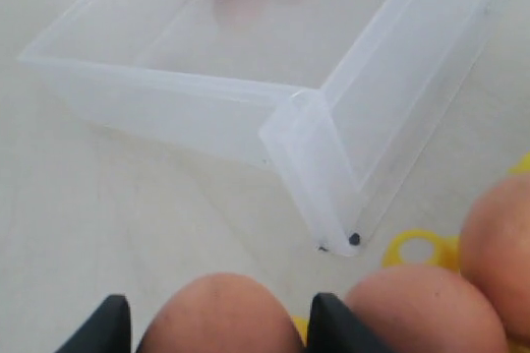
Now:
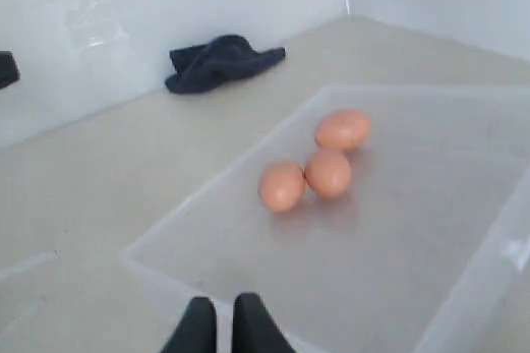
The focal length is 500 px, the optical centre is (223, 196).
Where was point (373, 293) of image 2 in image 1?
[327, 43]
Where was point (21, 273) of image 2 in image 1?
out of view
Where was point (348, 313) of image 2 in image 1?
[297, 71]
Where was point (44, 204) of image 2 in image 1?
out of view
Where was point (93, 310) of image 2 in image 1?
[20, 135]
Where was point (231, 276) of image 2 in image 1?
[166, 66]
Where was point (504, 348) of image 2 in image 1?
[482, 61]
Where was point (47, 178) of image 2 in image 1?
out of view
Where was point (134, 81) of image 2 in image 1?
out of view
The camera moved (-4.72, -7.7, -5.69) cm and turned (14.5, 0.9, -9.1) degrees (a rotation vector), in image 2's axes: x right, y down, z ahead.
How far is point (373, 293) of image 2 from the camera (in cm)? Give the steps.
Match in image 1: (327, 43)
Lens distortion: small
With the camera's turn undone = (327, 43) rotated by (-14.5, -0.9, 9.1) degrees = (327, 191)
Parallax in y = 191 - 293 = -102 px
Pixels from centre = 191 - 196 = -5 px
Depth = (focal length * move down - pixels from centre * move ahead) / parallax = (500 * (-7.7) - (-5) * (-5.69)) / (-102) = (-3850 - 28.45) / (-102) = -3878.45 / (-102) = 38.0 cm
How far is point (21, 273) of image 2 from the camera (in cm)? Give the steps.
Match in image 1: out of view, so can't triangulate
Estimated depth ~ 54.0 cm
